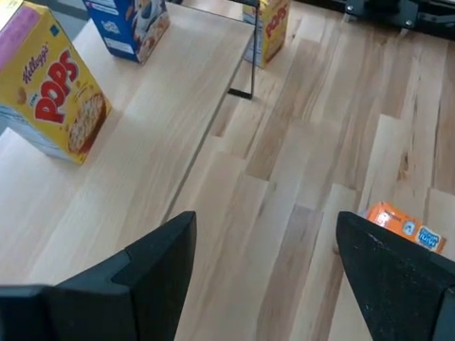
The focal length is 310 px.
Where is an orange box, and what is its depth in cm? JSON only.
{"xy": [385, 214], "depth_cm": 30.7}
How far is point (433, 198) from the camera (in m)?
0.442
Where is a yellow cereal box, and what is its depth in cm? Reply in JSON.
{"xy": [16, 67], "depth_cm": 20.5}
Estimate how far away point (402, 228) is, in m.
0.300
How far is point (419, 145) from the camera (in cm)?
47.5
